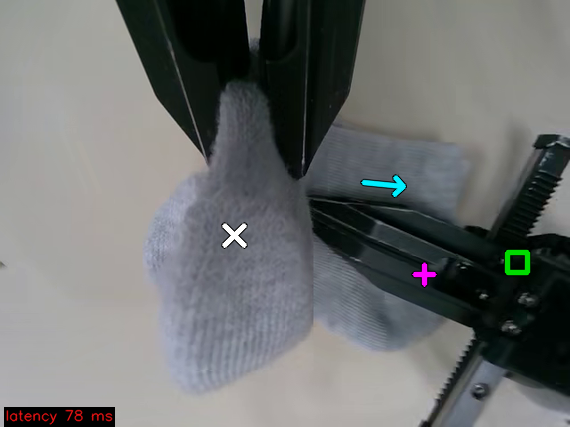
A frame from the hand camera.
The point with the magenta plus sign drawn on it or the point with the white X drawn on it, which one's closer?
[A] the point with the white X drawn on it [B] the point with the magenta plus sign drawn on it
A
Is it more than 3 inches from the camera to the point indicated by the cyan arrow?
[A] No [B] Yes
B
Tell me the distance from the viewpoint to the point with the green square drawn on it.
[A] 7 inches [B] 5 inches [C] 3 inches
B
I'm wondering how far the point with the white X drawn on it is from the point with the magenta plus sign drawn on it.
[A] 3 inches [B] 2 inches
A
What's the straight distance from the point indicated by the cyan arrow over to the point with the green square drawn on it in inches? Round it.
2 inches.
